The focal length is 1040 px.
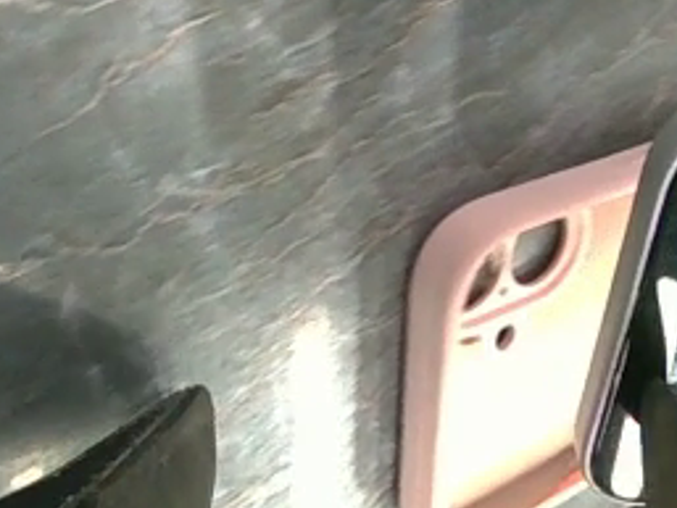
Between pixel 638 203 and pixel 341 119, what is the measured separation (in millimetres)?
47

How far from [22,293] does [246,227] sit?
33mm

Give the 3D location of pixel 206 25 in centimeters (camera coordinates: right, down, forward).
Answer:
(-1.6, -2.9, 13.5)

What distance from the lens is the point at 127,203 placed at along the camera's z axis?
13.8 centimetres

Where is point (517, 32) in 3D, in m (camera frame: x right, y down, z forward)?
(0.030, -0.037, 0.173)

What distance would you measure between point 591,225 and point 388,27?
0.071 m

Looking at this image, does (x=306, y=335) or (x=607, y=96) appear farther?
(x=607, y=96)

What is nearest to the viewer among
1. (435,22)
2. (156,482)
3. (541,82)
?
(156,482)

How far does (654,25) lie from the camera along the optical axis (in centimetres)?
19.7

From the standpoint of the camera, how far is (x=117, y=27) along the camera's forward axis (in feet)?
0.417

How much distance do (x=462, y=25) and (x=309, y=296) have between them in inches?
1.95

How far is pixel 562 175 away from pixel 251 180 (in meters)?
0.066

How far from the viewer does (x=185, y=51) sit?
0.134 meters

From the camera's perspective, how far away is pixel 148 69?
13.2cm

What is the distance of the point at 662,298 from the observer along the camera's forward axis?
136mm

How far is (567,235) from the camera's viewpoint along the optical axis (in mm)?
199

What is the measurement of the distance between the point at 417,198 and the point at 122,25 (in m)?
0.063

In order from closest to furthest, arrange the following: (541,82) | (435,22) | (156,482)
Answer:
(156,482), (435,22), (541,82)

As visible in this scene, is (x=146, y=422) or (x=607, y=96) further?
(x=607, y=96)

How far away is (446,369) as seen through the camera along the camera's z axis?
17.9cm

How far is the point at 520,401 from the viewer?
211 millimetres

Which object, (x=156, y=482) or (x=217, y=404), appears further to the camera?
(x=217, y=404)

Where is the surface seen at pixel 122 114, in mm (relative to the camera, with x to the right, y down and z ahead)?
(-27, -17, 132)
